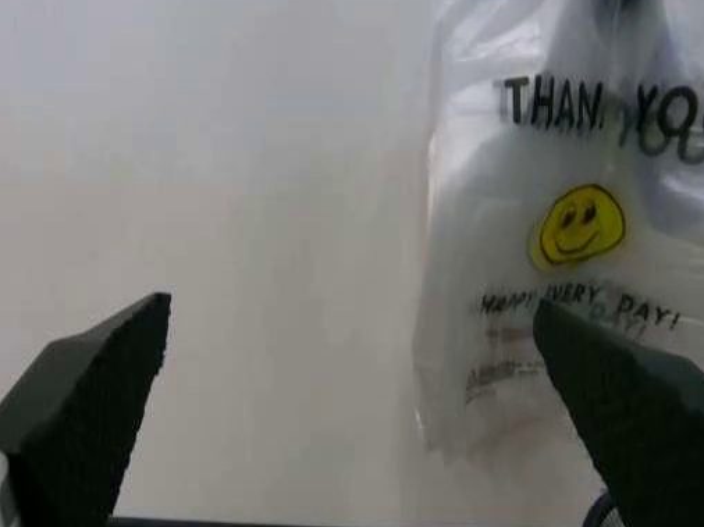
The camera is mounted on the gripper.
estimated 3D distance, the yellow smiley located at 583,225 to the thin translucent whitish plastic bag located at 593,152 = 5.1 cm
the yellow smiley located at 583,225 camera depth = 43.1 cm
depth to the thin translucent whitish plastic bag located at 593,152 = 41.5 cm
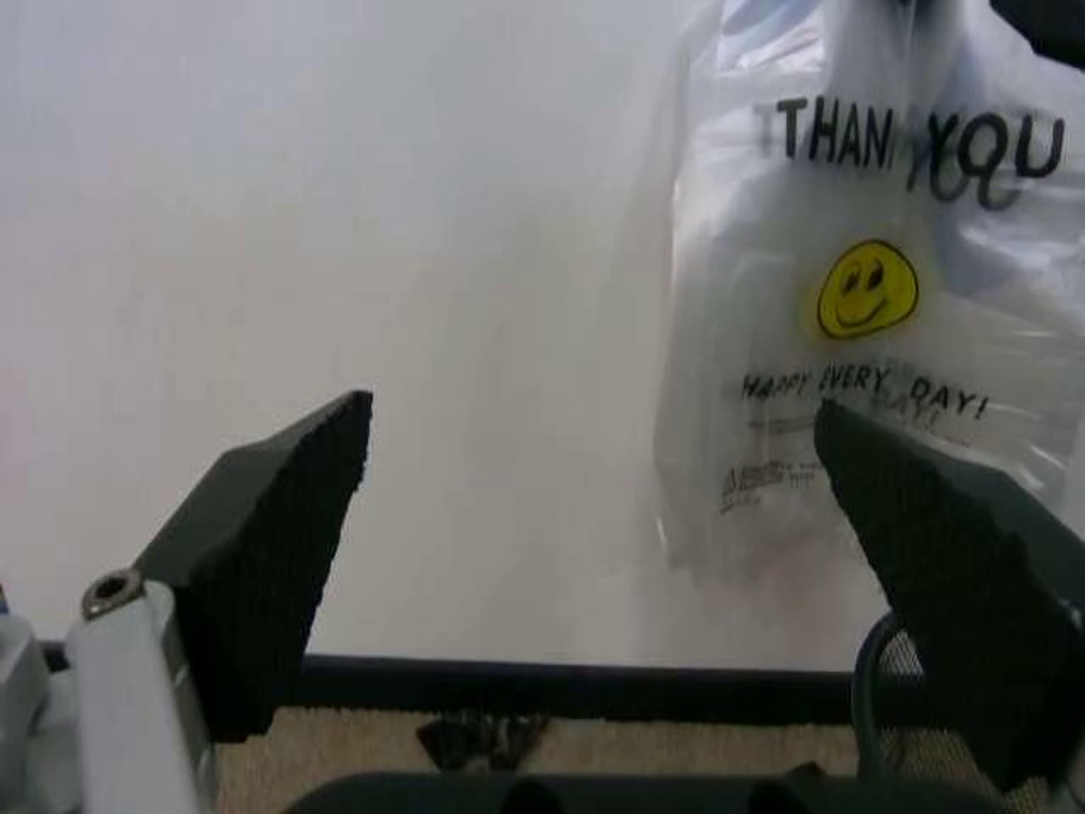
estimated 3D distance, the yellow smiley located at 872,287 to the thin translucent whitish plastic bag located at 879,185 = 5.7 cm
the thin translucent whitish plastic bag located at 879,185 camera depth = 40.3 cm
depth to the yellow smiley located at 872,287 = 42.2 cm
